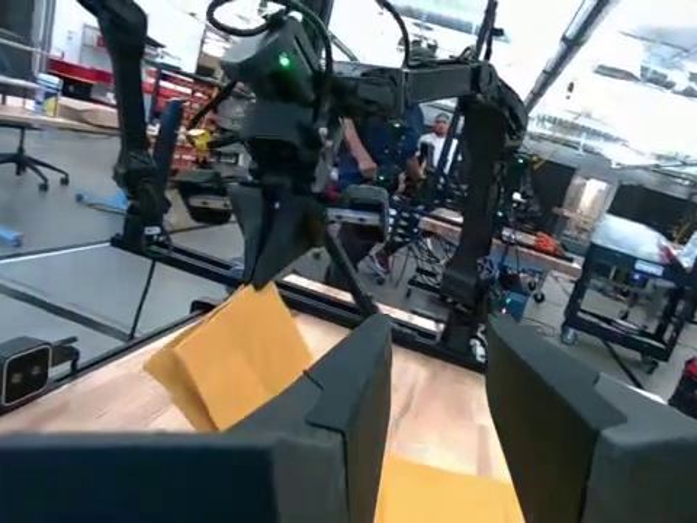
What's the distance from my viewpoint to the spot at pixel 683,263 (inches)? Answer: 129.2 in
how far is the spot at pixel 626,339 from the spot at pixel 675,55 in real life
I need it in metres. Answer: 2.766 m
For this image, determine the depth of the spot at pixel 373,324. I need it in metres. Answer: 0.096 m
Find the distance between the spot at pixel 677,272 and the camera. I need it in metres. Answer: 3.291 m
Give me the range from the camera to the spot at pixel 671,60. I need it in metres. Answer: 4.051 m
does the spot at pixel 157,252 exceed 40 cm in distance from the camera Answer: yes
